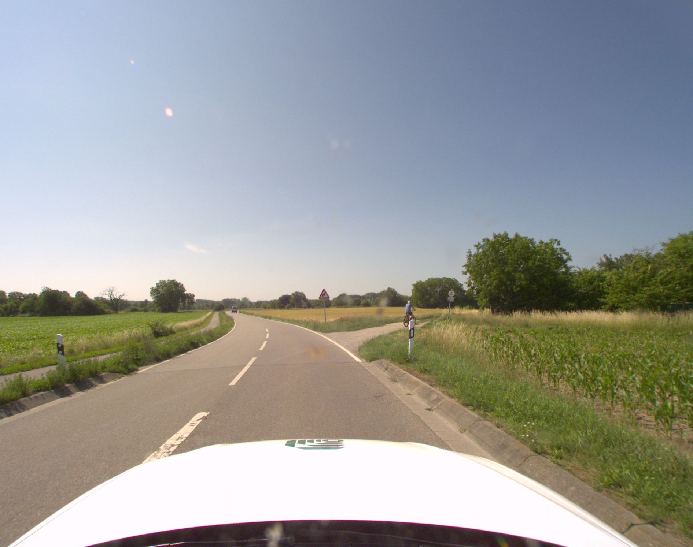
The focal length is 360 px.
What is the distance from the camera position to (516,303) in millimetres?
45063

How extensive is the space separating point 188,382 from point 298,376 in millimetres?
2424

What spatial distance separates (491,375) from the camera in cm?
678

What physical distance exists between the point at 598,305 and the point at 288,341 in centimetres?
3983

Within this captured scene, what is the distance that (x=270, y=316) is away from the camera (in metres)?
55.4

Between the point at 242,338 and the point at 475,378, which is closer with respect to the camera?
the point at 475,378

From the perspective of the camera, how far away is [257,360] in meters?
10.1

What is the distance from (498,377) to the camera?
22.3 ft

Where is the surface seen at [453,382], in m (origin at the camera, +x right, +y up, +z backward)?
(1.74, -1.79, -5.96)

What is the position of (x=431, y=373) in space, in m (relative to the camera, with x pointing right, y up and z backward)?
(1.63, -1.95, -7.07)

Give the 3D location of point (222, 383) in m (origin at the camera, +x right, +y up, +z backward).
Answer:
(-2.62, -2.27, -7.05)

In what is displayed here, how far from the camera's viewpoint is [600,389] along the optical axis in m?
7.48

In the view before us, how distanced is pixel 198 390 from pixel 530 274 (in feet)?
151

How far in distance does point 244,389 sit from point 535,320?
2524 centimetres

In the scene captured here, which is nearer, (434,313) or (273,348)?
(273,348)

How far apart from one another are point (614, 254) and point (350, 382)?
240 ft

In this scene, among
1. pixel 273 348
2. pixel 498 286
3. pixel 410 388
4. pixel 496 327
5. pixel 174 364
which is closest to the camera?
pixel 410 388

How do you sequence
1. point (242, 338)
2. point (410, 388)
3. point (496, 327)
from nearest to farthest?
point (410, 388)
point (242, 338)
point (496, 327)

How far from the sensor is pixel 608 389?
20.7 ft

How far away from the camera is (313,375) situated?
7756 millimetres

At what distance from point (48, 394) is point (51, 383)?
1.17 ft

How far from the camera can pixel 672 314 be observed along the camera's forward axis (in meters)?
25.0

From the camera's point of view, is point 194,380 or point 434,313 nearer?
point 194,380
